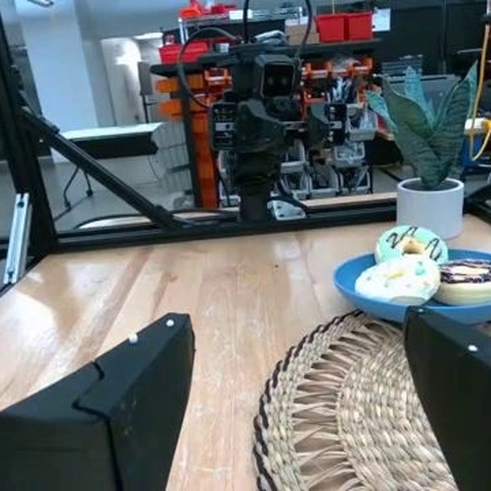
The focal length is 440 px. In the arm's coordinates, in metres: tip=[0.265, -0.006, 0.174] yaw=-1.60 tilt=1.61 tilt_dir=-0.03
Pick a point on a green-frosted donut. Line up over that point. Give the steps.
Green-frosted donut: at (407, 239)
Where the gripper would land: below the image
Gap right in the image ≈ 0.151 m
Gap up in the image ≈ 0.399 m
Image right, in the arm's axes = (cos(yaw), sin(yaw)) = (cos(-1.60), sin(-1.60)) = (-0.029, -1.000)
Image up, in the arm's axes = (-sin(yaw), cos(yaw)) = (1.000, -0.029)
Move = gap right · image right + gap up · image up = 0.151 · (-0.029, -1.000) + 0.399 · (1.000, -0.029) = (0.395, -0.163) m
Goal = tip + move = (0.265, -0.006) + (0.395, -0.163) = (0.660, -0.169) m
Distance to move = √(0.395² + (-0.163)²) = 0.427 m
Lined up before the move (within 0.02 m)? 0.427 ≥ 0.02, so no
